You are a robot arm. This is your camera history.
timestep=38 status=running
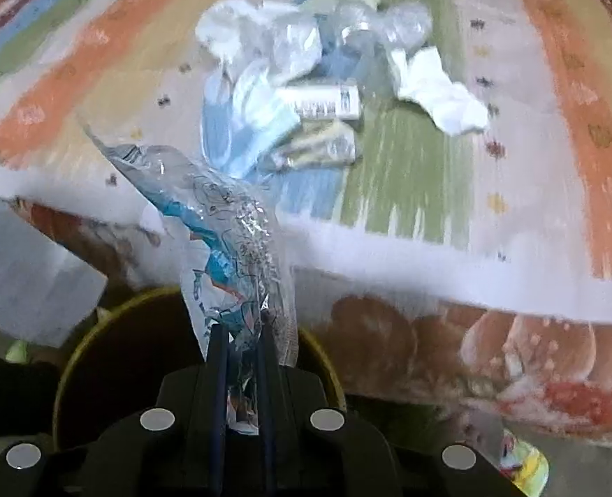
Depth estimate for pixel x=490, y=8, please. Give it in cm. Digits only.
50.7
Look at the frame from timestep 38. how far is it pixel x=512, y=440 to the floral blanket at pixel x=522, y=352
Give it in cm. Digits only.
30.0
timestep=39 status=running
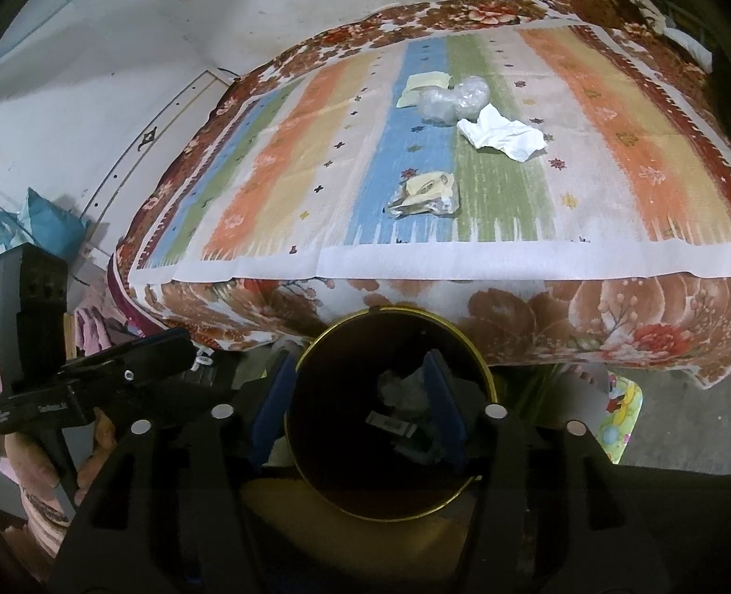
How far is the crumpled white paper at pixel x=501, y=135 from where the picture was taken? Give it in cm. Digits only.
28.6
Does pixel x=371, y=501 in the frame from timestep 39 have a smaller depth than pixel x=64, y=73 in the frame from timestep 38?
yes
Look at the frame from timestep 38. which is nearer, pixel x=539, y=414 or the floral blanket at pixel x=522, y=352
floral blanket at pixel x=522, y=352
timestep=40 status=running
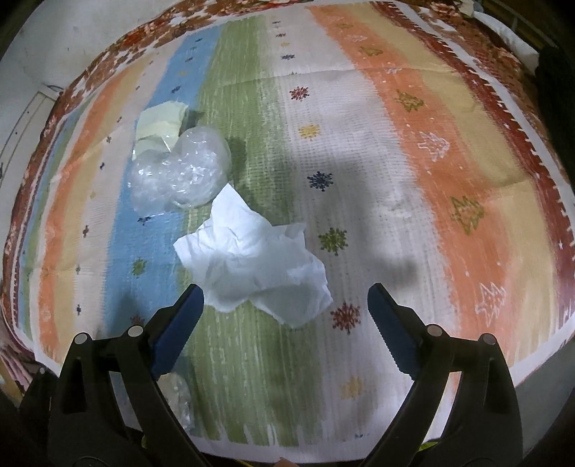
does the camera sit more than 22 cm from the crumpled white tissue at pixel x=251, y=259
no
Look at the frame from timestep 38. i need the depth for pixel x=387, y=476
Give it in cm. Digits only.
6.7
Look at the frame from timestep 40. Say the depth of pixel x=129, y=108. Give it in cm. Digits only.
30.8
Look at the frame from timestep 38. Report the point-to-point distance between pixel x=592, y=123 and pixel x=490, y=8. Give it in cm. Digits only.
24.4
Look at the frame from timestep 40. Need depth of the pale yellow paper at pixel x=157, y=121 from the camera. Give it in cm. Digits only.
19.5
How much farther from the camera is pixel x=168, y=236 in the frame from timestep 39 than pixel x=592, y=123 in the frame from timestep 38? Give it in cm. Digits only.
23.1
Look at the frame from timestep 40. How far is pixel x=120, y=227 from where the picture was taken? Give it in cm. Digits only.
21.1
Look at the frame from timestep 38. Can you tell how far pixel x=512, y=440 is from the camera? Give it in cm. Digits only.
50.3
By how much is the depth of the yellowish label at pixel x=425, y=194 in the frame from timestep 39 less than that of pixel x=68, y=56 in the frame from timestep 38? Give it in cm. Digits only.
23.0
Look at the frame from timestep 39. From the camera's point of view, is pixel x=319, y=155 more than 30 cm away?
yes
